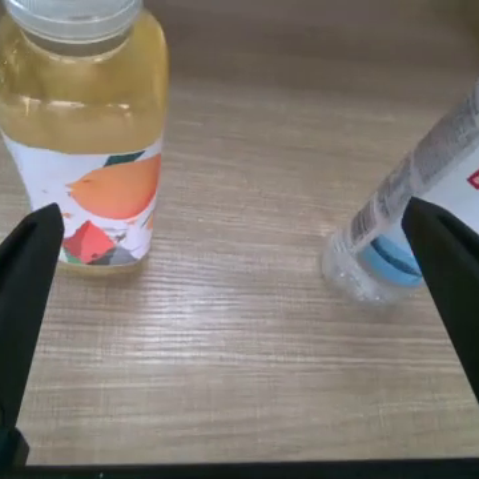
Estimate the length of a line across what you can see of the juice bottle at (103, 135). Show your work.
Physical size ≈ 6.0 cm
Edges: (3, 135), (162, 135)
Apparent size = 162 − 3 = 159 px
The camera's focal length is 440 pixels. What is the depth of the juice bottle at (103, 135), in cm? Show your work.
Distance = focal length × physical size / apparent size = 440 × 6.0 / 159 = 16.6 cm
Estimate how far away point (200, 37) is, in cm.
38.9
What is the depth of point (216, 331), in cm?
27.6
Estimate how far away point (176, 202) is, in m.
0.309
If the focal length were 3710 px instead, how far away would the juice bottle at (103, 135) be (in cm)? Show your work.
Distance = focal length × physical size / apparent size = 3710 × 6.0 / 159 = 140.0 cm
